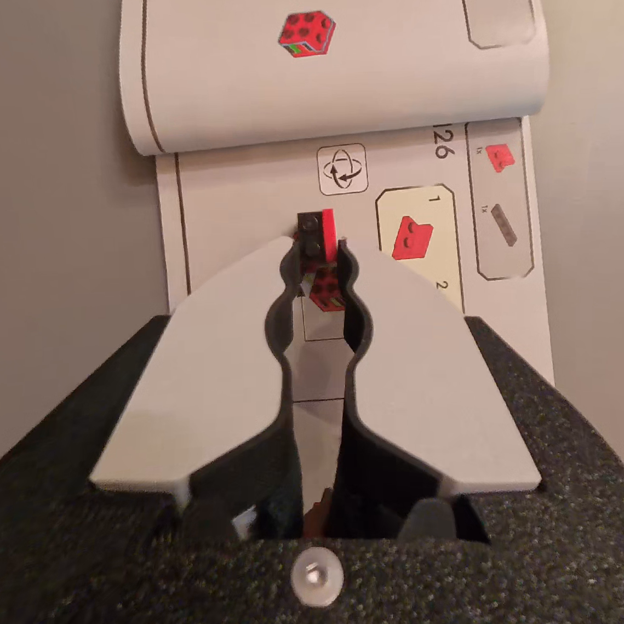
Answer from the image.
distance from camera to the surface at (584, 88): 0.135 meters
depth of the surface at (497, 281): 0.143 meters
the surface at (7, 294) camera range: 0.163 meters
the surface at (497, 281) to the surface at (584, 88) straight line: 0.069 meters
